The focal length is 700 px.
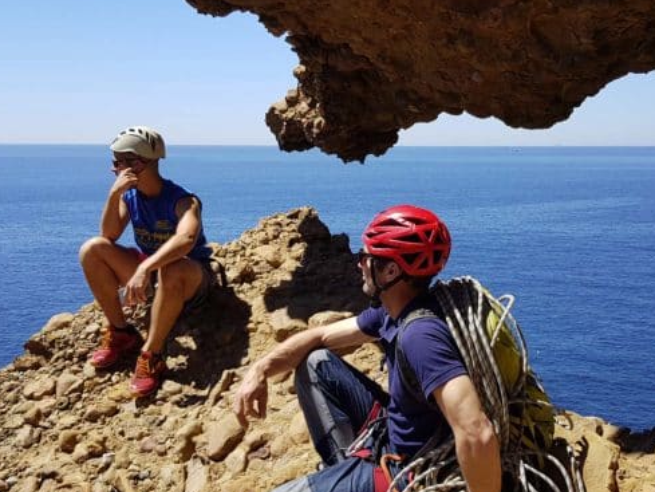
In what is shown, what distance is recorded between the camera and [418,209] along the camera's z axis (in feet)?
12.2

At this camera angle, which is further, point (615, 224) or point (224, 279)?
point (615, 224)

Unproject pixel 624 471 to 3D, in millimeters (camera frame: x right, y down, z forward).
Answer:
(1898, 1436, 4501)

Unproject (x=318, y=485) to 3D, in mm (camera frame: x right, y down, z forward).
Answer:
(-48, 1233, 3633)

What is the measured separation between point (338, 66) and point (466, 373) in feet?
22.5

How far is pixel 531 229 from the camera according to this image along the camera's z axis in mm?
67937

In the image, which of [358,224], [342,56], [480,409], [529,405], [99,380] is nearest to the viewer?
[480,409]

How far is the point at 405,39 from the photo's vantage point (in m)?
8.01

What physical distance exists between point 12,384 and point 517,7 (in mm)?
7074

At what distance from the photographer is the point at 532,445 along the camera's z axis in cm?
362

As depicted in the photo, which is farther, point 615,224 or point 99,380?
point 615,224

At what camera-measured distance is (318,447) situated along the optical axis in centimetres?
430

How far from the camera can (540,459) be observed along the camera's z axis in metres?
3.63

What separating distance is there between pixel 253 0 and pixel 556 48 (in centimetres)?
346

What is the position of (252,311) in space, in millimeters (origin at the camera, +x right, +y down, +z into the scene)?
(-867, 758, 8155)

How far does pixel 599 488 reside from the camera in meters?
4.23

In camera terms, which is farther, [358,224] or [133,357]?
[358,224]

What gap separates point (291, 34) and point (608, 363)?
30.0 metres

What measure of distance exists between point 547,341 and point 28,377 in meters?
32.6

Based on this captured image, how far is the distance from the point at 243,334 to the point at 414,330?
478 centimetres

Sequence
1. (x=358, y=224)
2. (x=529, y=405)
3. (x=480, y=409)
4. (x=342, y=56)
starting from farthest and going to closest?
(x=358, y=224) → (x=342, y=56) → (x=529, y=405) → (x=480, y=409)

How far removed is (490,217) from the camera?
76.3 m

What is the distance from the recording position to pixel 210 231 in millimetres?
64901
